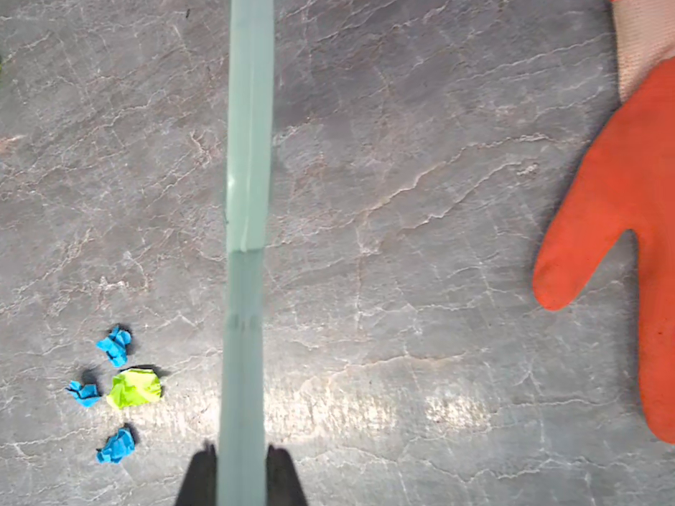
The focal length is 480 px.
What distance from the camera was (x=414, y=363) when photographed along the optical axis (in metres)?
0.307

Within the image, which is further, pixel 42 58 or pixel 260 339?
pixel 42 58

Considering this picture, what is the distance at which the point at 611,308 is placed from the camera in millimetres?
298

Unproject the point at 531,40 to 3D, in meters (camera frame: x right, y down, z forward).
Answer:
(0.102, -0.109, 0.281)

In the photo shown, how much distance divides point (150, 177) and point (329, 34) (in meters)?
0.140

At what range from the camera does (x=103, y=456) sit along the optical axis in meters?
0.308

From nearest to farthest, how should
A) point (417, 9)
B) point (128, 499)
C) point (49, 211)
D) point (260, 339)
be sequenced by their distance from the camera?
point (260, 339) < point (417, 9) < point (49, 211) < point (128, 499)

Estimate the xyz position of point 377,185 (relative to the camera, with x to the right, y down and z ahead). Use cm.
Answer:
(2.1, -3.8, 29.4)

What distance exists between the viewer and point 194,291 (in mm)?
307

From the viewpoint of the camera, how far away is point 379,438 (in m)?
0.313

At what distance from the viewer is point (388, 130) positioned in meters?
0.290

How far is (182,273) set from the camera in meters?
0.306

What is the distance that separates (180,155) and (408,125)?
0.461 ft

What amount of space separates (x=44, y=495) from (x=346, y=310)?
25.5 cm

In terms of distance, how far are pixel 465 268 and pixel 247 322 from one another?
0.219 metres

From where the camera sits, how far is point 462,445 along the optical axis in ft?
1.022

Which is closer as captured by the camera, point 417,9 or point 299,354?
point 417,9

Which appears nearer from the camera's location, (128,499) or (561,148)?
(561,148)

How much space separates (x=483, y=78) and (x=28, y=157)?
0.297m

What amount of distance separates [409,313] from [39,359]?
256mm

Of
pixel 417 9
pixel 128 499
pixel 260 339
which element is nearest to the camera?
pixel 260 339

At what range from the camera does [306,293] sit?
0.996 ft

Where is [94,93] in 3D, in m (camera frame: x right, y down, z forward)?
(-0.163, -0.100, 0.293)
